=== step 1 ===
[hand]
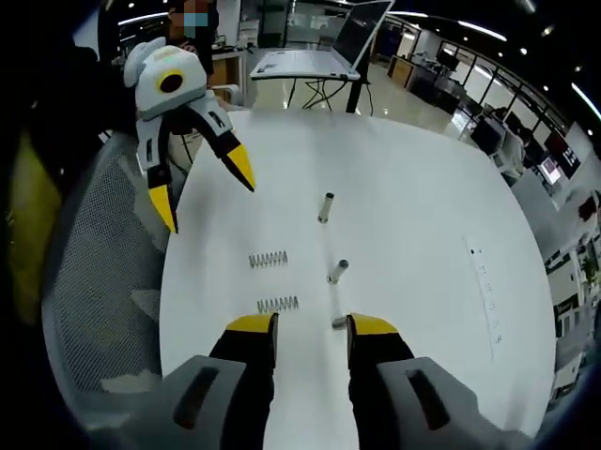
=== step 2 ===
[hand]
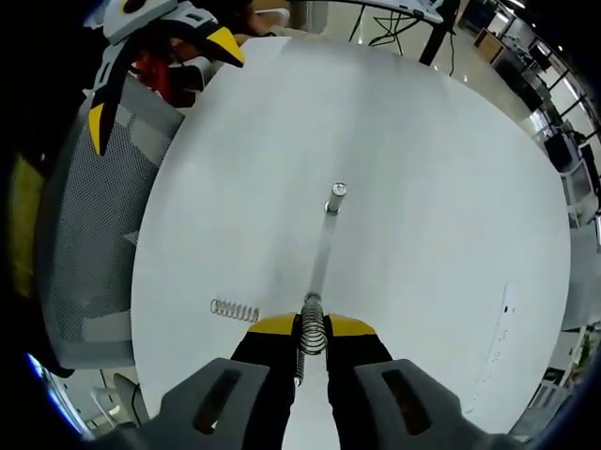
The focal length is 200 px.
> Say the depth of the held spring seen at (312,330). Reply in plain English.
Somewhere near 10.3 centimeters.
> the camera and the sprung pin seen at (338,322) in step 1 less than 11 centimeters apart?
No
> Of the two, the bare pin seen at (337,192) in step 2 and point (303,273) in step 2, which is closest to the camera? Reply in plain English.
It looks like the bare pin seen at (337,192) in step 2 is nearer.
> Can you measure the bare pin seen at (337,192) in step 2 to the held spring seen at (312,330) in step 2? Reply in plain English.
They're about 10.2 centimeters apart.
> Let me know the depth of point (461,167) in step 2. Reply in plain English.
That's 22.1 centimeters.
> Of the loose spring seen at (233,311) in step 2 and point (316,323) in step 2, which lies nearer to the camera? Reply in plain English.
That would be point (316,323) in step 2.
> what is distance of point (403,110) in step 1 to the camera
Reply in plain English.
Roughly 257.6 centimeters.
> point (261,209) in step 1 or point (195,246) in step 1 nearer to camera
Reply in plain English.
It's point (195,246) in step 1.
